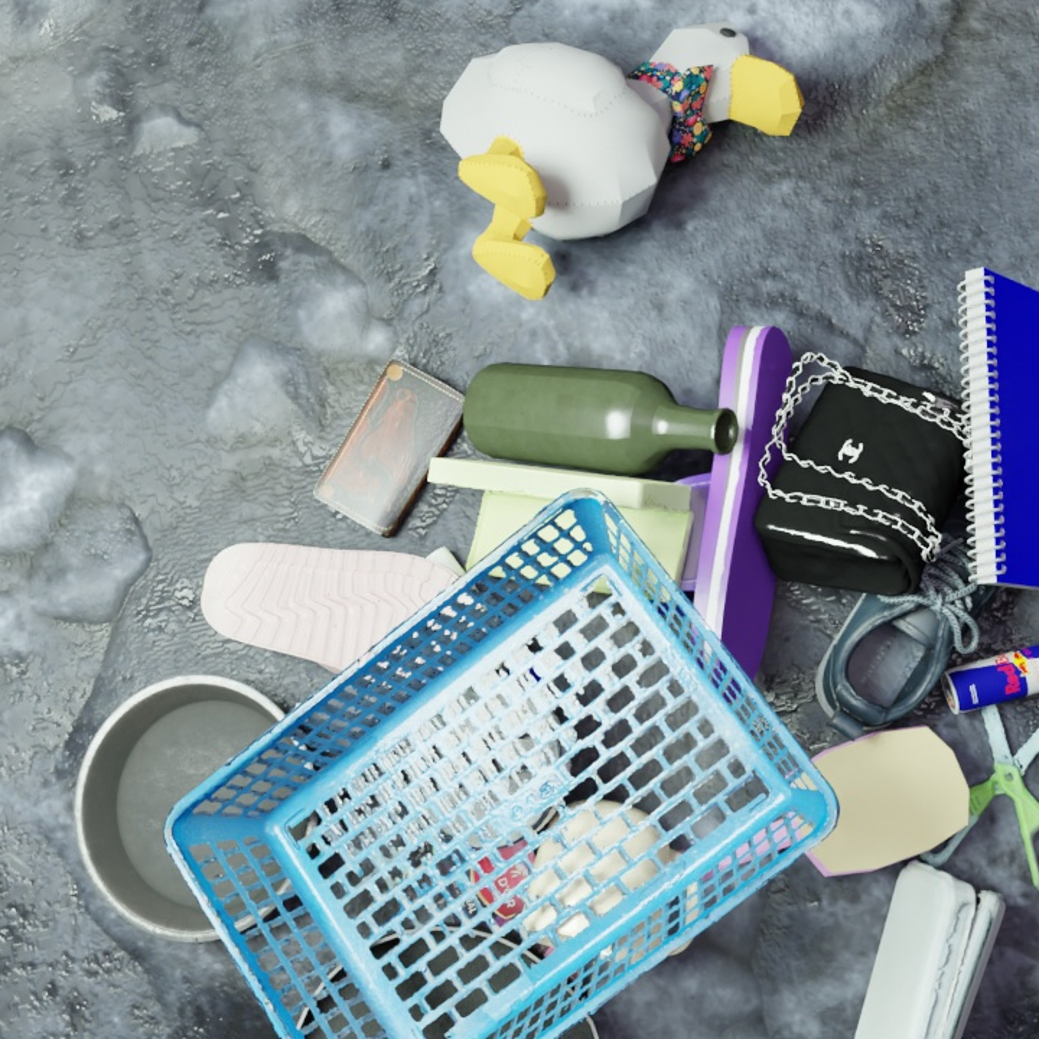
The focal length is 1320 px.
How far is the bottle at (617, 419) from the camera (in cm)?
92.4
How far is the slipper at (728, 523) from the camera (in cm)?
94.8
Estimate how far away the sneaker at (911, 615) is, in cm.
93.3
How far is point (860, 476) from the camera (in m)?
0.847
